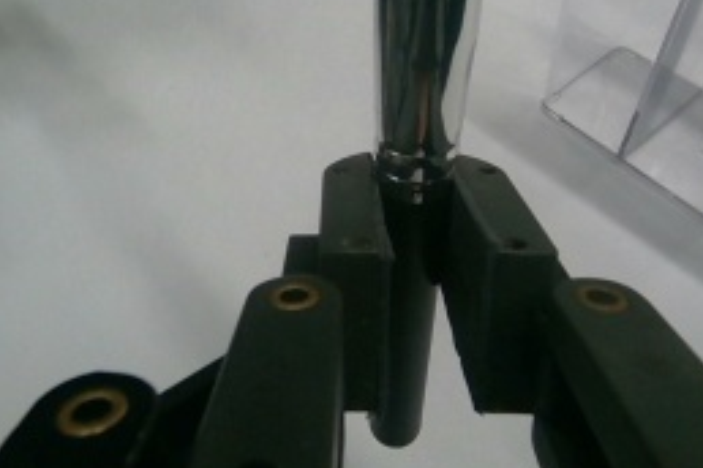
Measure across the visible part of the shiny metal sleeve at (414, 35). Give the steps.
True span ≈ 1.4 cm
Opposite edges: (378, 34), (476, 37)
Span in the image = √((476 - 378)² + (37 - 34)²) = 98 px
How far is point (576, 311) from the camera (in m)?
0.068
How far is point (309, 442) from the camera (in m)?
0.051
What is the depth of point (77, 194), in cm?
26.2
